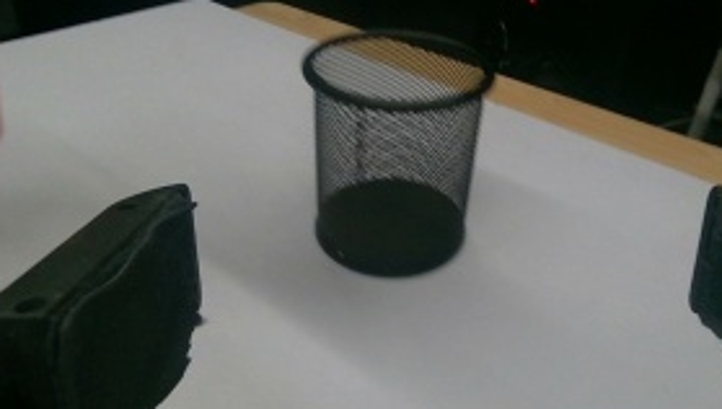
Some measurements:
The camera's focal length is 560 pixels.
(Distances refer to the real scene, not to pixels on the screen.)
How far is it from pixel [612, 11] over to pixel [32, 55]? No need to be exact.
158 cm.
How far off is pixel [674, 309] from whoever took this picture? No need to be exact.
27 cm.
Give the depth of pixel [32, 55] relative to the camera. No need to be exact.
50 cm.
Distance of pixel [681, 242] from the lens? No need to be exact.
31 cm.
